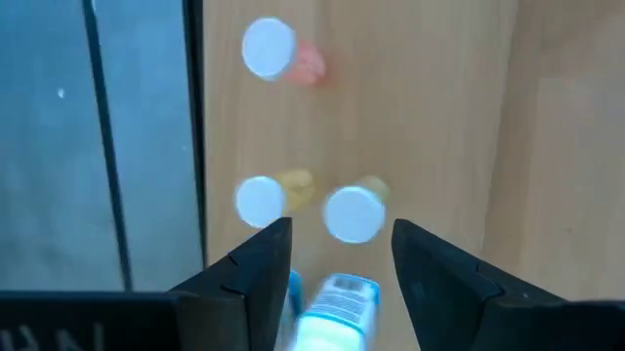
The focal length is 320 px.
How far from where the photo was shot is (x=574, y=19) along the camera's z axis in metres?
0.19

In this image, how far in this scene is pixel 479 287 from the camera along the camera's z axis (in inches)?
2.37

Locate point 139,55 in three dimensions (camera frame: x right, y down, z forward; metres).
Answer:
(-0.620, -0.435, 1.106)

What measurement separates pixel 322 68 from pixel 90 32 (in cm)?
140.0

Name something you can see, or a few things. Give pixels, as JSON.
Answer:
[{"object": "blue label", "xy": [334, 304]}]

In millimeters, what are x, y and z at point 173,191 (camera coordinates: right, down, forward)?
(-526, 50, 1171)

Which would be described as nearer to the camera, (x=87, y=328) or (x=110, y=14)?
(x=87, y=328)

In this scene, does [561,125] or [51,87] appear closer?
[561,125]

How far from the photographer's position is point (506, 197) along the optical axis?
8.65 inches

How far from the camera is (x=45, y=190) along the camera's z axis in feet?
4.88

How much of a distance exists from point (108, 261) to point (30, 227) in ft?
1.89

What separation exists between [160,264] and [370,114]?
1.31 meters

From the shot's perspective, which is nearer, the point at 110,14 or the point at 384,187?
the point at 384,187

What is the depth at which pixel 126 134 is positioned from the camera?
1.21m

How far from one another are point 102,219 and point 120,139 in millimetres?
394

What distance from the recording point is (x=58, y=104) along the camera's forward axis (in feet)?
4.43

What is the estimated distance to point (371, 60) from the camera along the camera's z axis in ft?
0.64

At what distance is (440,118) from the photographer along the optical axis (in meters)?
0.19
